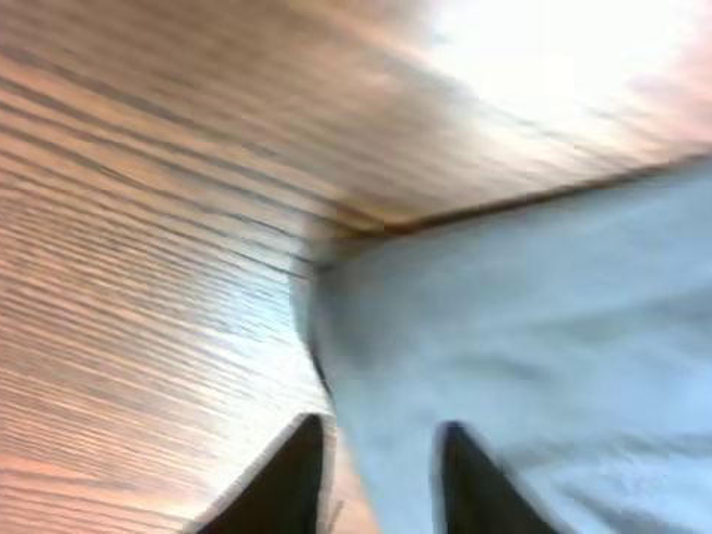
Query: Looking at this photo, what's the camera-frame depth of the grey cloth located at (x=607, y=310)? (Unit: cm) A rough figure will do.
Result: 15cm
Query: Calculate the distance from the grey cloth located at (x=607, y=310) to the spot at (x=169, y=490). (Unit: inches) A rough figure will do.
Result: 8in
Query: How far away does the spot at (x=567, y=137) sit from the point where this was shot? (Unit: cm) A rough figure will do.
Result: 13cm
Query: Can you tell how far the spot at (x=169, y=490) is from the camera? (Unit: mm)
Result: 215mm
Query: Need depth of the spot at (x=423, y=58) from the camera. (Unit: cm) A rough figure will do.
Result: 12cm
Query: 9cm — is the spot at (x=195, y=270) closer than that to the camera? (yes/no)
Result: no
